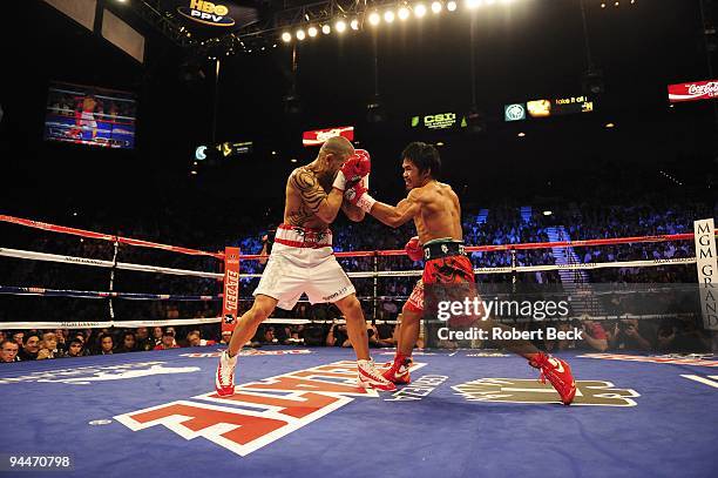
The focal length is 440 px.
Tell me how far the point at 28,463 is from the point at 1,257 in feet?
35.9

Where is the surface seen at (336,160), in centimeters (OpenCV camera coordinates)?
(-12, -43, 237)

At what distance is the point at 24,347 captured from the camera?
14.3ft

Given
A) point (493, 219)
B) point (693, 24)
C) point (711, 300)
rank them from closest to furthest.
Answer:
point (711, 300)
point (693, 24)
point (493, 219)

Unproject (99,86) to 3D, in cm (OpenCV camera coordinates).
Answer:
(-682, -400, 1144)

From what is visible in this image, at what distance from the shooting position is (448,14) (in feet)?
30.7

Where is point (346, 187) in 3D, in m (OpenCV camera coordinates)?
(-0.06, -0.27, 2.29)

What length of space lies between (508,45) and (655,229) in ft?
21.4

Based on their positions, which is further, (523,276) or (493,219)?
(493,219)

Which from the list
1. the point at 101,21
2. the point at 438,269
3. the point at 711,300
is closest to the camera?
the point at 438,269

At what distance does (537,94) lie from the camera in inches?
480

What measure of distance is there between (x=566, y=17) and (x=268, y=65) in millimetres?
7461

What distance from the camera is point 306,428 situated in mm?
1475

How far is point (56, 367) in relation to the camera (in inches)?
123

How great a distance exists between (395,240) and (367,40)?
6257 mm

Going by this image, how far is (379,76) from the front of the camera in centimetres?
1217

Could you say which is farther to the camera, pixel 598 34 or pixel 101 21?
pixel 598 34

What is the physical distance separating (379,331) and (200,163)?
11.0 metres

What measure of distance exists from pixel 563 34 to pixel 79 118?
1209 cm

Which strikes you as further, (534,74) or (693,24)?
(534,74)

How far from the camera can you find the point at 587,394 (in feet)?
7.01

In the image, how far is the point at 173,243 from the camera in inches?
549

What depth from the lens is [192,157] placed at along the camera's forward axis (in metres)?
14.7
